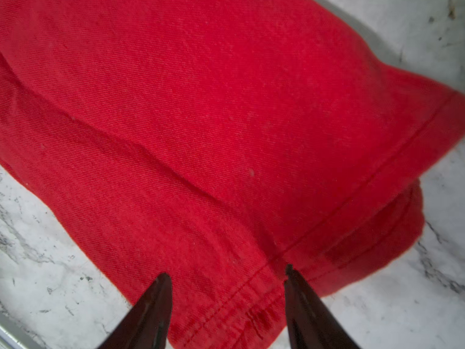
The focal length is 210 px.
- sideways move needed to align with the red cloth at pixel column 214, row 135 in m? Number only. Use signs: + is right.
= -0.01
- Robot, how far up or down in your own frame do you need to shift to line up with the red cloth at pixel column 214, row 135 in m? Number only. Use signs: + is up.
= 0.05
